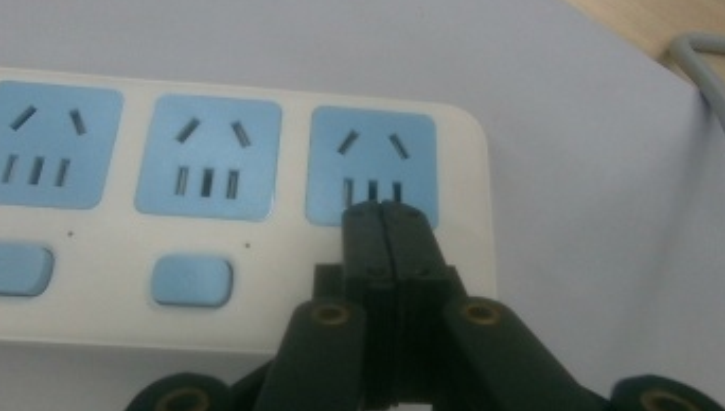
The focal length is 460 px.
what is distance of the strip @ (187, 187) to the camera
It's roughly 4.5 in from the lens.
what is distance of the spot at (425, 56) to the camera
It's roughly 6.9 in from the lens.
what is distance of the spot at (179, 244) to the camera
It's roughly 4.3 in from the lens.
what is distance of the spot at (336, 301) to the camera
It's roughly 3.0 in from the lens.
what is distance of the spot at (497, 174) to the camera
It's roughly 6.3 in from the lens.
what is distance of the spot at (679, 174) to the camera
It's roughly 6.7 in from the lens.
